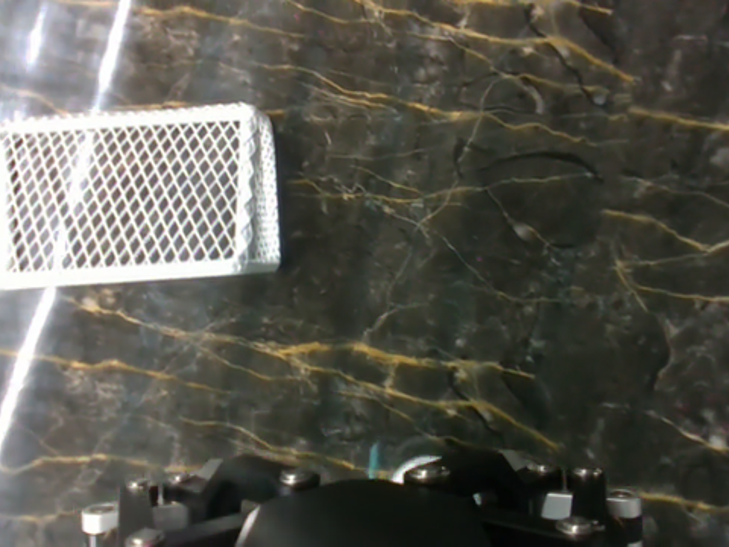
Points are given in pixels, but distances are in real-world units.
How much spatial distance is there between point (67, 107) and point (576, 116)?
0.681 feet

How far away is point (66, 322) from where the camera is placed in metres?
0.287

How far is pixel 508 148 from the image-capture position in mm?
274

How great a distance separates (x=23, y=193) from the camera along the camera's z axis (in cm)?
28.3

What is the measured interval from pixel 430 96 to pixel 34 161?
0.164 meters

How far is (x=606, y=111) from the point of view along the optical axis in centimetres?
27.1

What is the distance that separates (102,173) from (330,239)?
9.7 cm

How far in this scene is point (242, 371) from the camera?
0.926ft

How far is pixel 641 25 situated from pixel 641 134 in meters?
0.043

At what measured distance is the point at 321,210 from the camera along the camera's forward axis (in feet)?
0.917

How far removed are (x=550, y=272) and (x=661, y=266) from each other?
4.3cm

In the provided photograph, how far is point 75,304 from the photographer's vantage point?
0.287 metres

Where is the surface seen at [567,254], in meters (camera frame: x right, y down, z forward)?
(0.081, -0.008, 0.273)

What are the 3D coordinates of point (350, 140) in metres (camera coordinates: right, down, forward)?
(-0.006, -0.054, 0.278)

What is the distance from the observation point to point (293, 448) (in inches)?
11.05

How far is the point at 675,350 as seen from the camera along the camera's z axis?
270 millimetres

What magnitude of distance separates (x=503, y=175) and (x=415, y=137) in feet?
0.127

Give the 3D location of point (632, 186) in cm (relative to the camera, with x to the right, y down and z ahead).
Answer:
(10.6, -3.5, 27.1)
